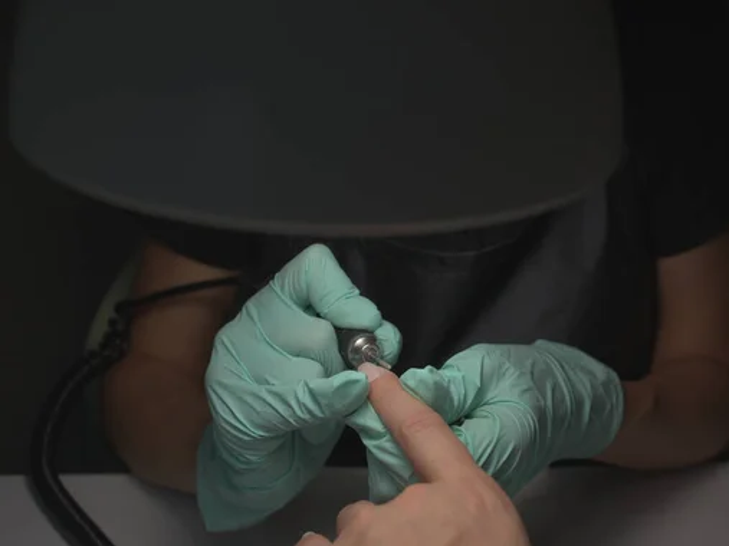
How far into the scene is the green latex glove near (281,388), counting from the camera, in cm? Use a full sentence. The green latex glove near (281,388) has a depth from the camera of 75.8 centimeters.
